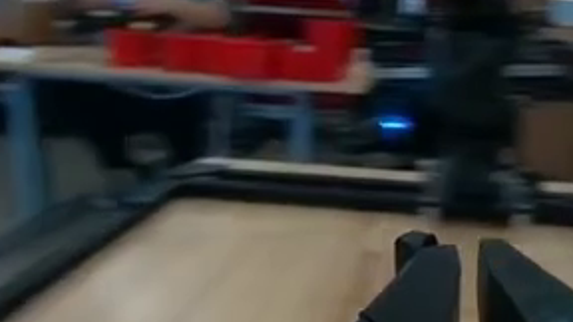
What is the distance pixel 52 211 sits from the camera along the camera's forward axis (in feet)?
10.193

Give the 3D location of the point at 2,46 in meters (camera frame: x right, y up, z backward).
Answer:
(-1.122, 0.465, -2.888)

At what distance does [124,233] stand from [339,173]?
298mm

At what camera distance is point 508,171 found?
29.66 inches

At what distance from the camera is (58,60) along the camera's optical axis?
249.8 cm

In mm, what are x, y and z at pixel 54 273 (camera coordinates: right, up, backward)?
(-195, -97, -606)

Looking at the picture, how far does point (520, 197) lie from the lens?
28.87 inches

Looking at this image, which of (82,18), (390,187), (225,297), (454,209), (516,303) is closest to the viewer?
(516,303)

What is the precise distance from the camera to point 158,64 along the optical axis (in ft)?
8.012

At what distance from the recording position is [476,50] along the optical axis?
606 millimetres

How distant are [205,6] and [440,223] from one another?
2169 millimetres

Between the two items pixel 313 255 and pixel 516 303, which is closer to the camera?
pixel 516 303

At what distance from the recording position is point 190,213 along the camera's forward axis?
0.772 meters

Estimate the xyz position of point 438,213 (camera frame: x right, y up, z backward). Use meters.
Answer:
(0.180, -0.062, -0.745)

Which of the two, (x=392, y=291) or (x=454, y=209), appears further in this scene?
(x=454, y=209)

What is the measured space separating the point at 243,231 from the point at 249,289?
0.143 m

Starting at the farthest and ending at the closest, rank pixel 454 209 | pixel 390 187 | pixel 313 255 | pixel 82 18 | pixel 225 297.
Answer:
pixel 82 18 → pixel 390 187 → pixel 454 209 → pixel 313 255 → pixel 225 297

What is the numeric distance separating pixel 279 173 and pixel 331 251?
0.239 m

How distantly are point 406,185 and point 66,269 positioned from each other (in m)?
0.405

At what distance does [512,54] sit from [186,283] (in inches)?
14.62

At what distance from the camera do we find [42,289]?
1.929 feet

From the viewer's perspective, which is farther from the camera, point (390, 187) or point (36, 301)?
point (390, 187)

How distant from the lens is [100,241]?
67.6cm
